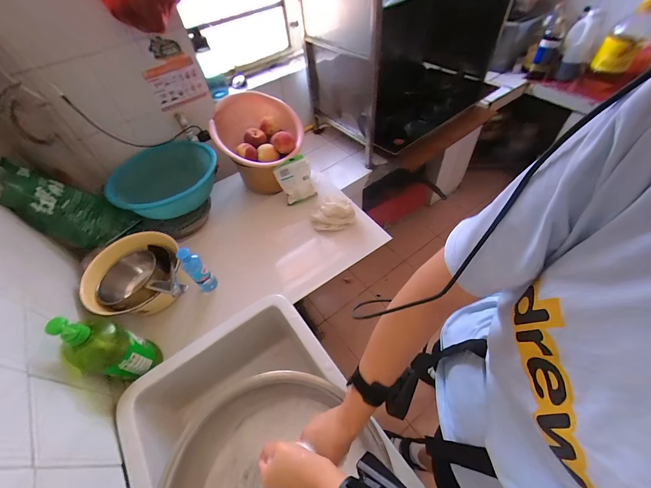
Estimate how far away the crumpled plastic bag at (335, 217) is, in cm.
87.8
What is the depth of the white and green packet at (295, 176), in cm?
91.9
